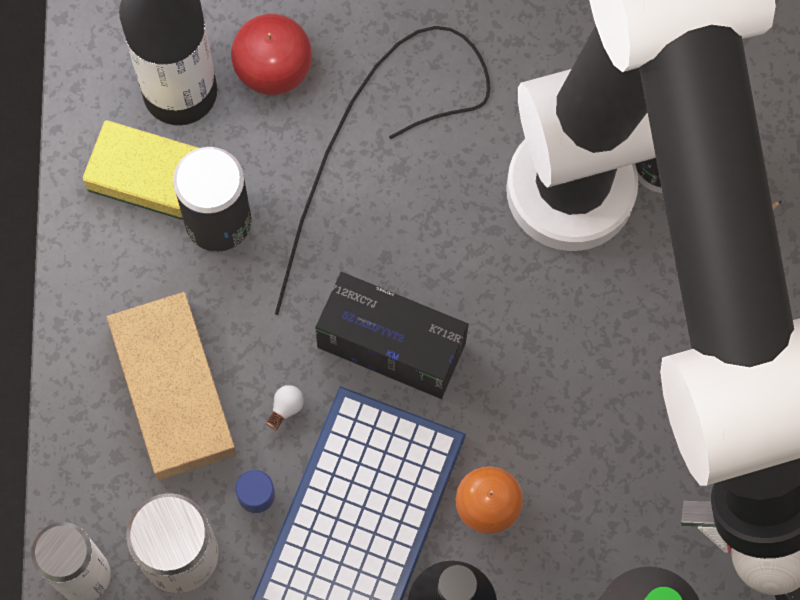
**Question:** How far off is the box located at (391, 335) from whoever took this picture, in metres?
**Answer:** 1.83 m

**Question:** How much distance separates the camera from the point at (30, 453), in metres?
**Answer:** 1.87 m

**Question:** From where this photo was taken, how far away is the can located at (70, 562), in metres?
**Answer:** 1.70 m

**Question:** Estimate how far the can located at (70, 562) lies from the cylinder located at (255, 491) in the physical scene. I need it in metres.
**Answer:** 0.20 m

